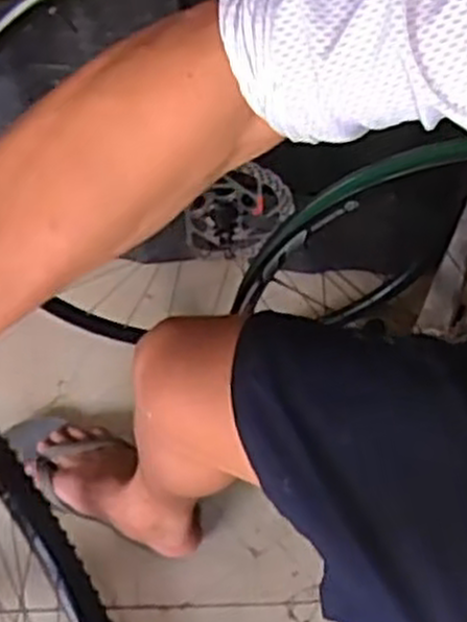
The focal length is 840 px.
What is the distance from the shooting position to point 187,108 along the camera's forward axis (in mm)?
363

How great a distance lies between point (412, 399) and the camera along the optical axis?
54.9 centimetres

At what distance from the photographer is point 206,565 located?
3.453 ft

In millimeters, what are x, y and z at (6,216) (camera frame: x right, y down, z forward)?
(-96, -42, 369)

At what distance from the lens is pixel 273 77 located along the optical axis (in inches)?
13.86

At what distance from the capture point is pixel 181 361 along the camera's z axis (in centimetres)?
62.1

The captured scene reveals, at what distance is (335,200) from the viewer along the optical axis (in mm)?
716

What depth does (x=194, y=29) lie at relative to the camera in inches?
14.17

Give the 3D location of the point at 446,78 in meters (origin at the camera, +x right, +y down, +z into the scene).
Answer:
(0.081, -0.088, 0.305)

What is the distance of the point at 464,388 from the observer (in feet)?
1.80

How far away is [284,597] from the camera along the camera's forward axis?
102.8cm
